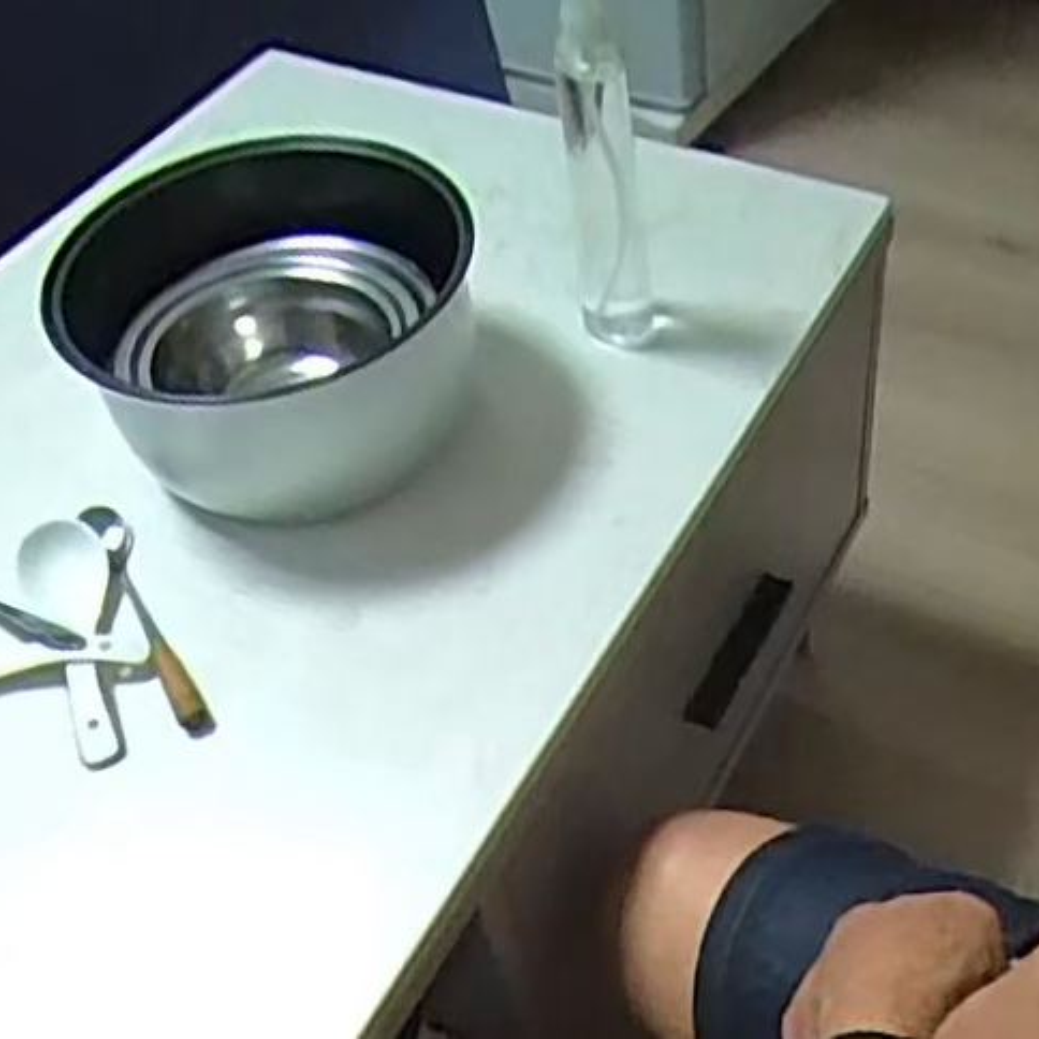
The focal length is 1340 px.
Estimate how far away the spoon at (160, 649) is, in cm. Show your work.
Opposite edges: (95, 505), (205, 735)
True span across the view ~ 11.9 cm
Span in the image = sqrt((205 - 95)**2 + (735 - 505)**2) = 255 px
Distance = focal length * true span / span in the image = 1340 * 11.9 / 255 = 62.5 cm
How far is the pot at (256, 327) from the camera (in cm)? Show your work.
Opposite edges: (41, 322), (473, 322)
True span across the view ~ 21.5 cm
Span in the image = 473 - 41 = 432 px
Distance = focal length * true span / span in the image = 1340 * 21.5 / 432 = 66.7 cm
